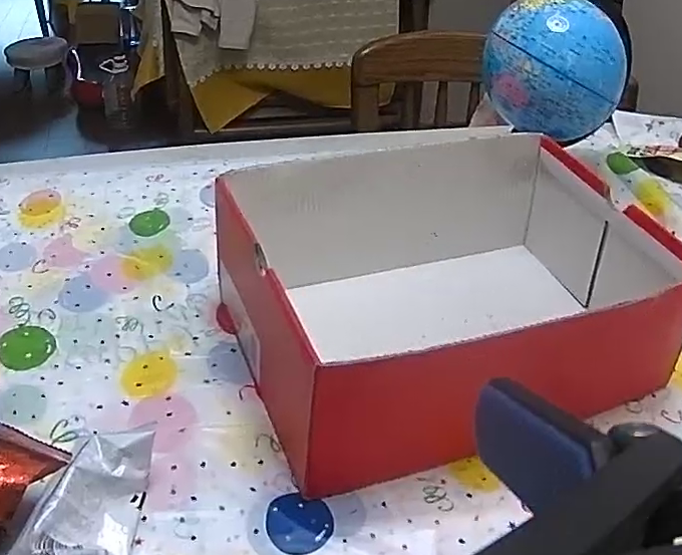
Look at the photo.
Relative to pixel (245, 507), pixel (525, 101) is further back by 22.0 centimeters.
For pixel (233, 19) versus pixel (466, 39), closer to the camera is pixel (466, 39).
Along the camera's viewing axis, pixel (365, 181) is 56.6 centimeters out.
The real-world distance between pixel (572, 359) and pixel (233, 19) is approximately 183.9 centimeters.
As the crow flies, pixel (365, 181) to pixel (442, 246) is 10.2 centimeters.
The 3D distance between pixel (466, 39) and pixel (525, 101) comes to 51.1 centimeters.
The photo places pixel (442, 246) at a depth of 62.7 centimeters.
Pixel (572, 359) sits 43.3 centimeters from the camera.
